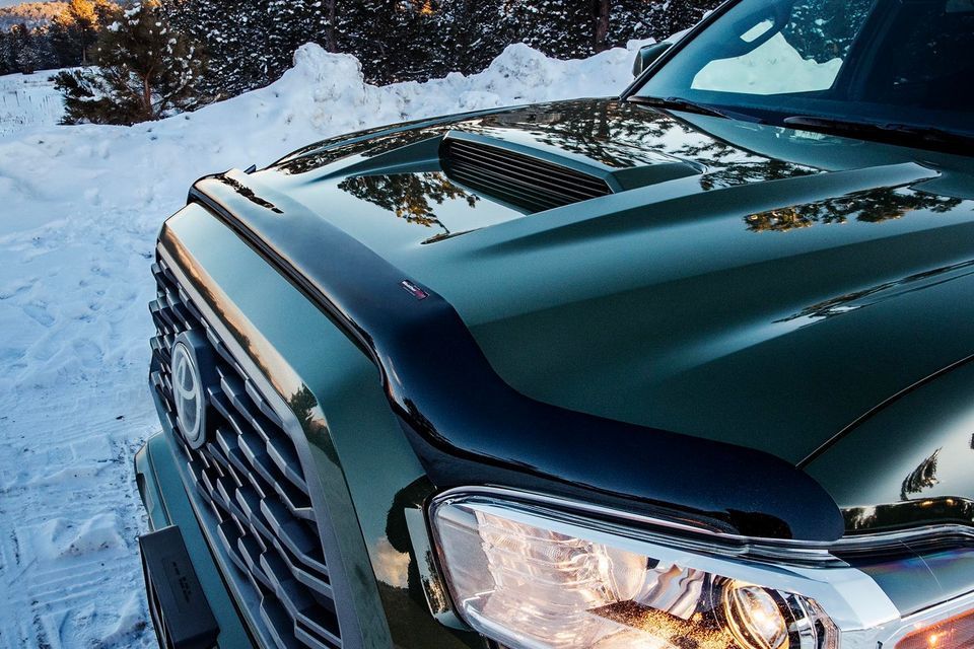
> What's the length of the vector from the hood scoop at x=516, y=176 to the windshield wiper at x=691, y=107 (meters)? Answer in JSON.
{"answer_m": 0.779}
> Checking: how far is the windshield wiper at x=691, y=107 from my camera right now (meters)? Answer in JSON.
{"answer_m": 3.390}
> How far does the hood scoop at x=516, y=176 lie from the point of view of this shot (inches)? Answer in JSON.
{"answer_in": 111.3}
